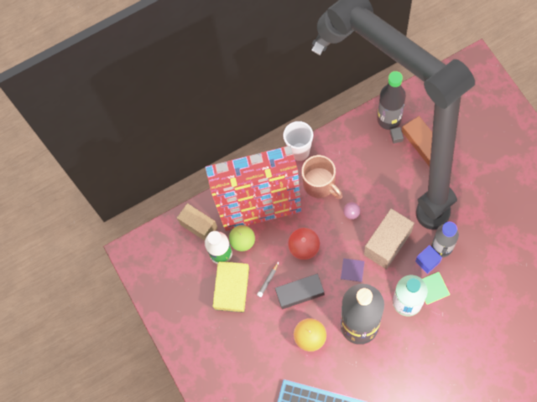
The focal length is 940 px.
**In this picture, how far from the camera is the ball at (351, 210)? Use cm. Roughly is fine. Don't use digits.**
Two hundred twenty centimetres.

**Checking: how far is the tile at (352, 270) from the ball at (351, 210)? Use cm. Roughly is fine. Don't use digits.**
Fourteen centimetres.

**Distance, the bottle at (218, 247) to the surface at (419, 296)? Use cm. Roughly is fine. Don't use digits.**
Forty-six centimetres.

